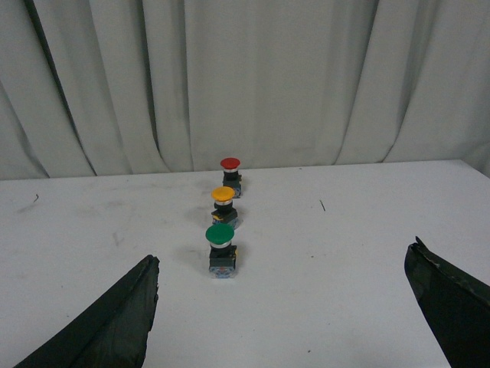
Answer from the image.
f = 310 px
Input: Suppose we store range-from-camera for the red button @ <230, 162> and the green button @ <220, 233>. Which gets the minimum of the two ranges, the red button @ <230, 162> or the green button @ <220, 233>?
Output: The green button.
Input: In a coordinate system for this image where y increases upward, would the red button @ <230, 162> get a higher y value than the green button @ <220, 233>?
Output: Yes.
Input: Which would a tape measure from the camera show a smaller reading for, the green button @ <220, 233> or the red button @ <230, 162>?
Output: The green button.
